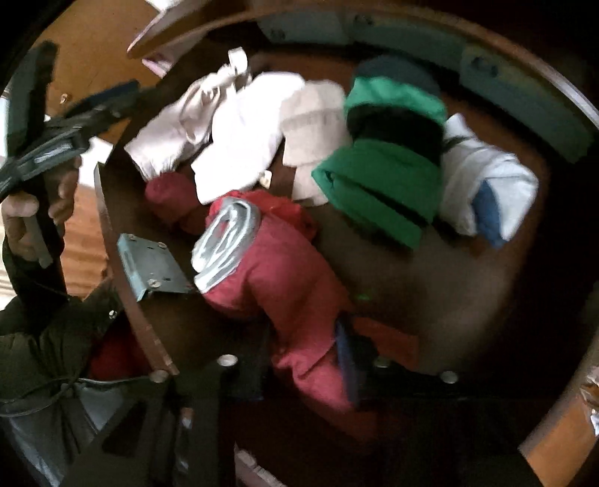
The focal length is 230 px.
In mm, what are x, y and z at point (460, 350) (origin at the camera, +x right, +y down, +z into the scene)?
(107, 62, 119)

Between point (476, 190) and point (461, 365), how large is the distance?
4.44 inches

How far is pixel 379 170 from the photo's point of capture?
115mm

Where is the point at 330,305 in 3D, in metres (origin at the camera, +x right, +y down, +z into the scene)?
(0.013, 0.023, 0.108)

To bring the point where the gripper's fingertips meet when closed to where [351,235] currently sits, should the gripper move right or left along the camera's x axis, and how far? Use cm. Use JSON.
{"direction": "right", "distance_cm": 3.3}

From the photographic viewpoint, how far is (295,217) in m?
0.14

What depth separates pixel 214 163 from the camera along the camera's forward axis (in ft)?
0.67

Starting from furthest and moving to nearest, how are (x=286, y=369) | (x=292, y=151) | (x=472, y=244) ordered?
(x=292, y=151) > (x=472, y=244) > (x=286, y=369)

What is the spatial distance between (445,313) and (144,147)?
0.33 metres

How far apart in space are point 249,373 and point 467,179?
0.478 ft

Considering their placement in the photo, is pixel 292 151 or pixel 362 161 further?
pixel 292 151

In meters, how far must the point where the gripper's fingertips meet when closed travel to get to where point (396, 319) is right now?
0.06

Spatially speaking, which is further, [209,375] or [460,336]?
[460,336]

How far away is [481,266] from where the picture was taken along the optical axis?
0.12 m

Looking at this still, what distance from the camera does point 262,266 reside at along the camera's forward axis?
4.09 inches

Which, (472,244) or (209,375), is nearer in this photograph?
(209,375)

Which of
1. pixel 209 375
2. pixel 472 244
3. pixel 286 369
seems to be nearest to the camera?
pixel 209 375

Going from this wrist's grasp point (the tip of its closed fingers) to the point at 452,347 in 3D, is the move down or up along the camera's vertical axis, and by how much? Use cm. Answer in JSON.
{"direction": "down", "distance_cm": 2.3}

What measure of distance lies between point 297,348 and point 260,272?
0.126 feet

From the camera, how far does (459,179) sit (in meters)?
0.11

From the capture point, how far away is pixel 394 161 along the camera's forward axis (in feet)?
0.38

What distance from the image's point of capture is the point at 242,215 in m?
0.11

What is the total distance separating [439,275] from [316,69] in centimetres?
22.3

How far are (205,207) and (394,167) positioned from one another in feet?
0.55

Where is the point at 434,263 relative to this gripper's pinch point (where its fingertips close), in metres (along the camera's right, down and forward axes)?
(0.085, -0.033, 0.004)

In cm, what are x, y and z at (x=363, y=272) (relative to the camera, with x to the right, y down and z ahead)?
(4.0, 1.0, 14.8)

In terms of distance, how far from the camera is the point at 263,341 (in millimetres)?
91
